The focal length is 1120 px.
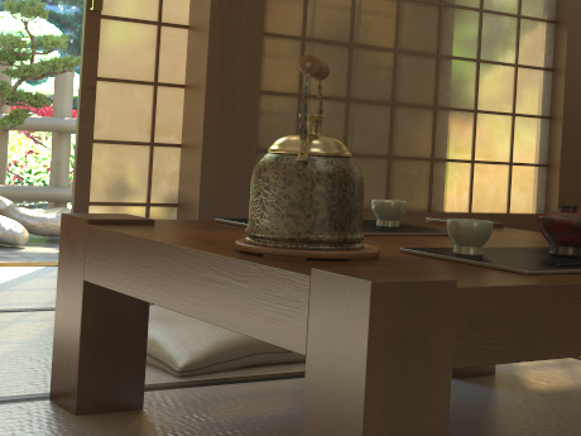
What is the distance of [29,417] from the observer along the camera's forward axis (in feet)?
6.69

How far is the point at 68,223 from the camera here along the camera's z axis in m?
2.12

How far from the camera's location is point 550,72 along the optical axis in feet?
18.7

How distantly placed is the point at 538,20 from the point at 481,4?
0.39 metres

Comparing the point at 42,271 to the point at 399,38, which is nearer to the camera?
the point at 42,271

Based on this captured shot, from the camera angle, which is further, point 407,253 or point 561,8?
point 561,8

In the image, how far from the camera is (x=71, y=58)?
6358 mm

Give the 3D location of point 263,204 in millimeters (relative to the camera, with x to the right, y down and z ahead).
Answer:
(-39, -21, 1643)

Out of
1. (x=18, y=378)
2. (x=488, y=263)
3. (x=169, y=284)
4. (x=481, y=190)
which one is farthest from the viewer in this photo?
(x=481, y=190)

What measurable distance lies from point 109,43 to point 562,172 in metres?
2.45

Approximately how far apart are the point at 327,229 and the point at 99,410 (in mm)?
692

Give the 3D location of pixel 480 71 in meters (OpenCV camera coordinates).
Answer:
(0.94, -0.72, 5.45)

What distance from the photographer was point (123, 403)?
211cm

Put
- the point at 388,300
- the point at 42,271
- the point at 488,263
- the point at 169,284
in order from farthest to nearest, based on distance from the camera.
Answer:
the point at 42,271
the point at 169,284
the point at 488,263
the point at 388,300

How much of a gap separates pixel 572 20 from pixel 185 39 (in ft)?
6.93

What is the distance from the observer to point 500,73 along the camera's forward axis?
552 centimetres

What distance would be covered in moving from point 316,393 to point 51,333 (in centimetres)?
162

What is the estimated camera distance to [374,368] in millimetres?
1314

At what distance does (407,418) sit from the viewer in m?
1.35

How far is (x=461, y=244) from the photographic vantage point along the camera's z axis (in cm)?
175

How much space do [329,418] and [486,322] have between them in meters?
0.23

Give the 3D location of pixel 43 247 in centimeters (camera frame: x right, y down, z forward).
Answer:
(-129, 15, 606)

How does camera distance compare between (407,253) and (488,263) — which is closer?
(488,263)
